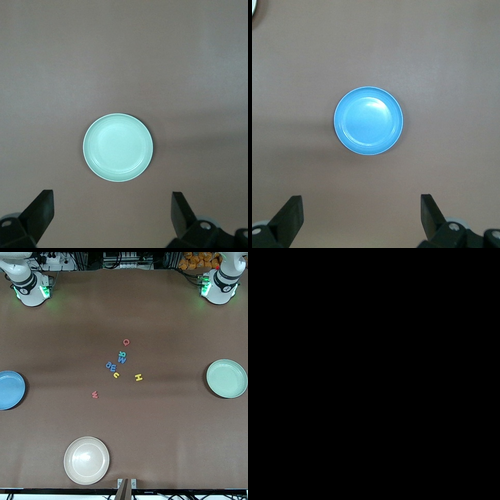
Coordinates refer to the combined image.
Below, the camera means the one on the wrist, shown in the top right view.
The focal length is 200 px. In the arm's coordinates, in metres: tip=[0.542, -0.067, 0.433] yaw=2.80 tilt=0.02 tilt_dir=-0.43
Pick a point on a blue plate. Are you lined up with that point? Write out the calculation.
Blue plate: at (367, 120)
Where the gripper would land: (373, 128)
Offset right in the image ~ -0.017 m
Offset up in the image ~ 0.024 m
Image right, in the arm's axes = (cos(yaw), sin(yaw)) = (cos(2.80), sin(2.80)) = (-0.942, 0.335)
Image up, in the arm's axes = (-sin(yaw), cos(yaw)) = (-0.335, -0.942)
Move = offset right * image right + offset up * image up = -0.017 * (-0.942, 0.335) + 0.024 * (-0.335, -0.942) = (0.008, -0.028) m
Target = tip + move = (0.542, -0.067) + (0.008, -0.028) = (0.550, -0.095) m
Distance to move = sqrt(0.008**2 + (-0.028)**2) = 0.029 m
Lined up (within 0.02 m)? 0.029 >= 0.02, so no
